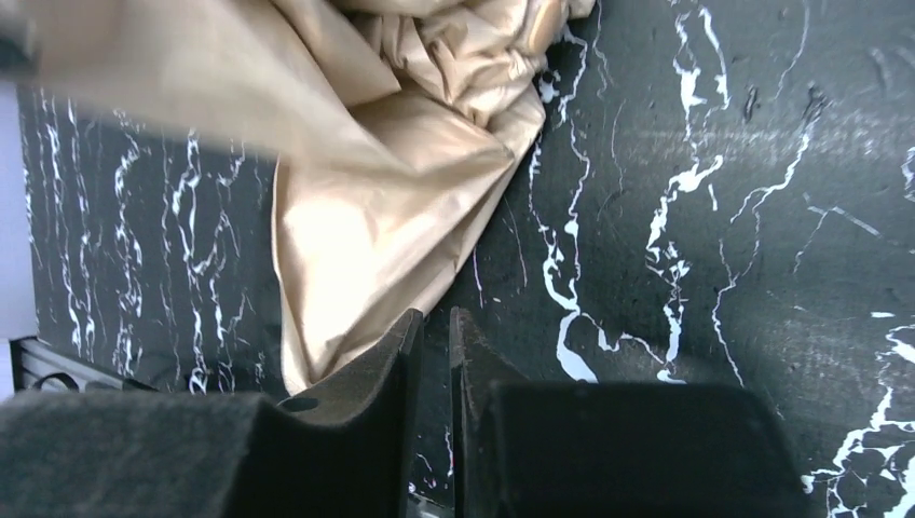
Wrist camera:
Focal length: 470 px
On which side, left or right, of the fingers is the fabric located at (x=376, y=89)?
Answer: left
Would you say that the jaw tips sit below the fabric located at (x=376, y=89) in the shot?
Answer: Yes.
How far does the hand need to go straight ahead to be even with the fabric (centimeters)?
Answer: Roughly 9.2 cm ahead of the tips.
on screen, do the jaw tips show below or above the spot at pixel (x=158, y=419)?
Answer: The jaw tips appear above the spot at pixel (x=158, y=419) in the shot.
